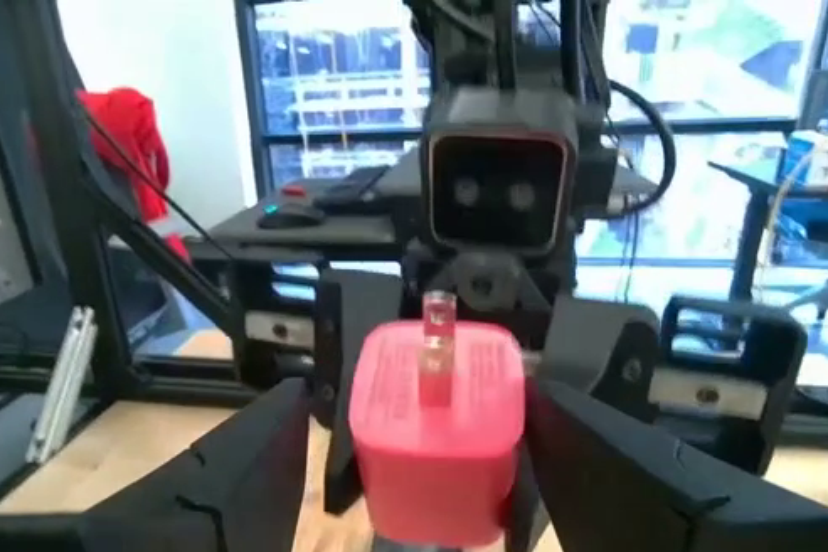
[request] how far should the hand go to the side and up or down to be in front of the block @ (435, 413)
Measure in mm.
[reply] right 1 mm, down 1 mm
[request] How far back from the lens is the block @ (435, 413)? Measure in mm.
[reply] 104 mm
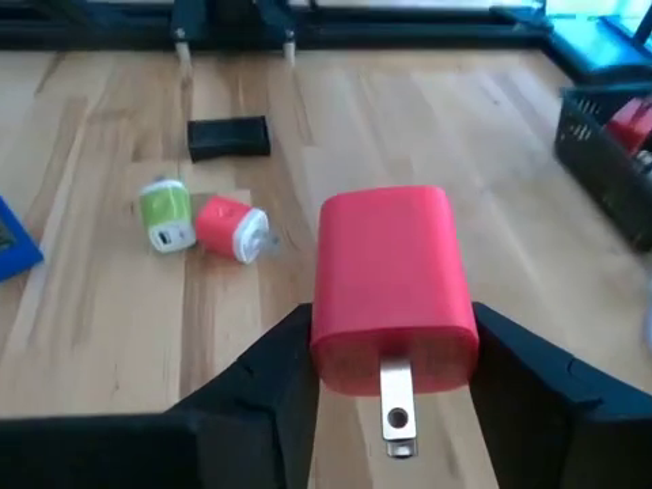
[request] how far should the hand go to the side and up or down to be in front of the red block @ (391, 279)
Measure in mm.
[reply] left 4 mm, up 21 mm
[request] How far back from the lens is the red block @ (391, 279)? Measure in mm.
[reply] 81 mm
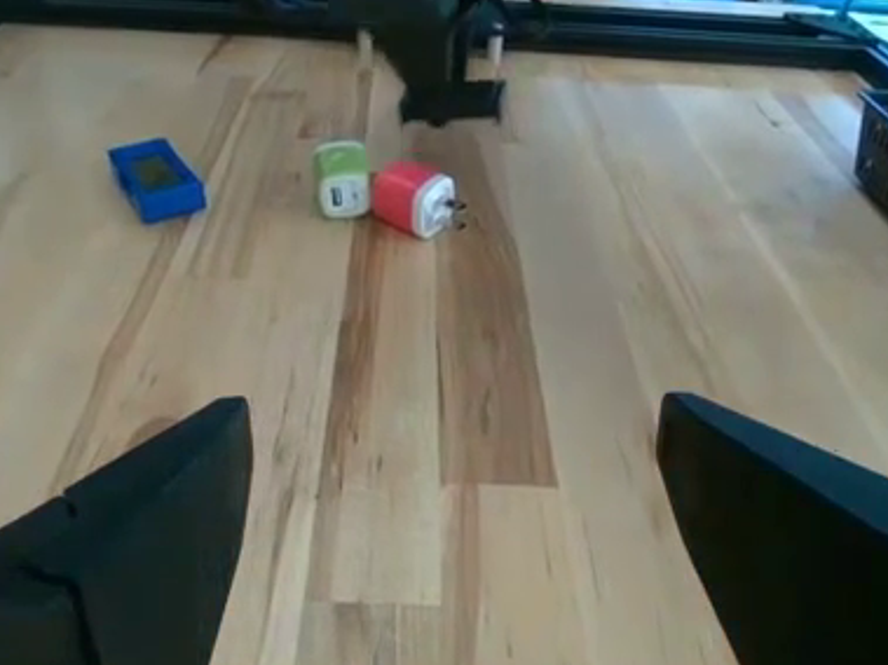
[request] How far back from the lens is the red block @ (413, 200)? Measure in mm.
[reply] 389 mm
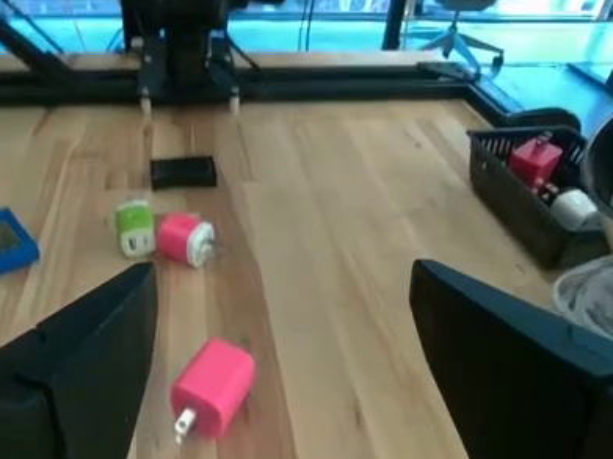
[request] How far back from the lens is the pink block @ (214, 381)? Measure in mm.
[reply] 273 mm
